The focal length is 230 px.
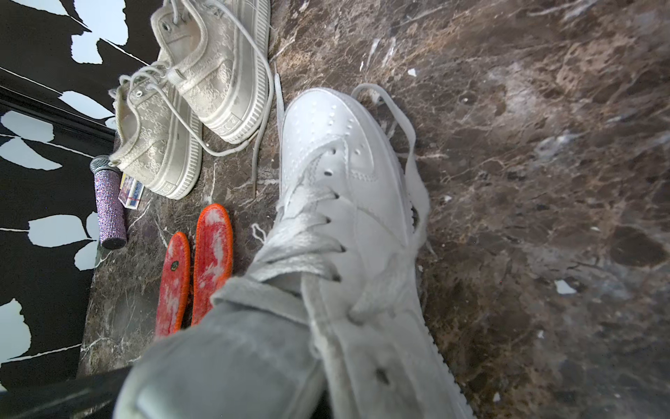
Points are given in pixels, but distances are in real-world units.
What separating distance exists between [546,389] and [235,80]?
314 millimetres

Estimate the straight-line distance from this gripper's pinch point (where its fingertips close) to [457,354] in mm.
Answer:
84

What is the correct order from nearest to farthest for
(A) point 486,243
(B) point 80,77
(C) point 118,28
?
1. (A) point 486,243
2. (C) point 118,28
3. (B) point 80,77

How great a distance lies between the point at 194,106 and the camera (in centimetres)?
24.3

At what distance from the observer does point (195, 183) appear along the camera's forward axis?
333 millimetres

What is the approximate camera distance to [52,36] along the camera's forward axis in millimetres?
433

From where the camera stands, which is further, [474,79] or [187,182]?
[187,182]

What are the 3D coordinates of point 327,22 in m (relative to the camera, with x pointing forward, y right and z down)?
(0.241, -0.004, -0.184)

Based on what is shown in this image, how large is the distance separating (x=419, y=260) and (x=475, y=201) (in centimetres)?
4.7

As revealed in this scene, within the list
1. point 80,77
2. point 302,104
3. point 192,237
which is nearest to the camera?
point 302,104

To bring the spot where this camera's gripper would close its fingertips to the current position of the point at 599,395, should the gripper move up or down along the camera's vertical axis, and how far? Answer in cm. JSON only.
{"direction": "down", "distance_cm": 2.3}

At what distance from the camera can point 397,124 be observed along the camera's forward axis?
0.584 feet

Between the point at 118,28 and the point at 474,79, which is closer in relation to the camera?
the point at 474,79

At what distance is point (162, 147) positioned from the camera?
0.30 meters

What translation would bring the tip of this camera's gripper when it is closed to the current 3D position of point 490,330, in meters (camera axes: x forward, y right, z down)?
(0.032, 0.085, 0.007)

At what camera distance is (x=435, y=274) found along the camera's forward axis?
0.15m

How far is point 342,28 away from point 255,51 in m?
0.10

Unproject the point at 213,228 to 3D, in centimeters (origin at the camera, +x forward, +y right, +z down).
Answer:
(27.8, -14.0, 1.5)

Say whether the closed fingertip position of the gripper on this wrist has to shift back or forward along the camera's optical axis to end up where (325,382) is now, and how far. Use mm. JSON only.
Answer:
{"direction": "back", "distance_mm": 40}

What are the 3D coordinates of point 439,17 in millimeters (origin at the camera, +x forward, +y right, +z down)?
(174, 80, -136)

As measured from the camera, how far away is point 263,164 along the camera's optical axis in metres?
0.26

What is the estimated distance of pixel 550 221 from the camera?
4.76 inches

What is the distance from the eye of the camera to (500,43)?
148mm

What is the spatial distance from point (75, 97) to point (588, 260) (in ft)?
2.92

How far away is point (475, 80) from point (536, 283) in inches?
4.71

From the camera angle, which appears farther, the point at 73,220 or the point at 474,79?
the point at 73,220

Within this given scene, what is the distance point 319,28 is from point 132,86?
264 millimetres
